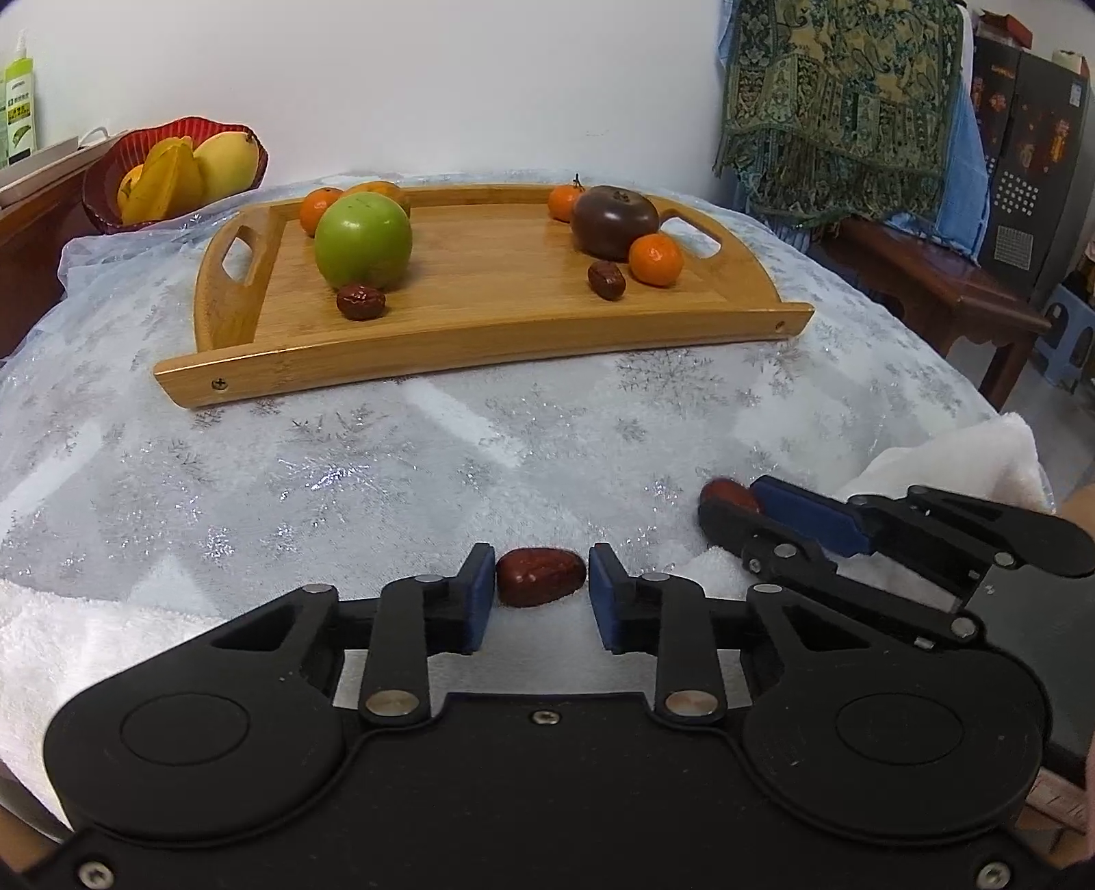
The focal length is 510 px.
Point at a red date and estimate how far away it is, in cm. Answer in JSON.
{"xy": [540, 585], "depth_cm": 15.3}
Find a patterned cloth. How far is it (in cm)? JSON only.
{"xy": [834, 103], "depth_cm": 63.3}
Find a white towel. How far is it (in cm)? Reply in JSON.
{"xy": [959, 459], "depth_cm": 20.0}
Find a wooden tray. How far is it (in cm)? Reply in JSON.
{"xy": [478, 341], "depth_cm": 23.8}
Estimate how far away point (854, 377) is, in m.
0.31
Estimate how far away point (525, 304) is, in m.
0.29
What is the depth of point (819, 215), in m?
0.70
